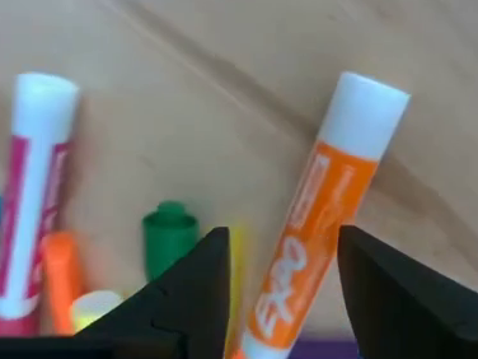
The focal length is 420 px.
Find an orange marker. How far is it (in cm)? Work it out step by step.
Position in the image: (304, 255)
Edges: (280, 238), (334, 259)
Size in the image = sqrt((334 - 280)^2 + (259 - 238)^2) = 58 px
Real size ≈ 1.7 cm
Depth = focal length * real size / size in the image = 420 * 1.7 / 58 = 12.3 cm
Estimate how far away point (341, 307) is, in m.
0.134
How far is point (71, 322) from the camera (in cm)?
15.4
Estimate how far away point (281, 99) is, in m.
0.123
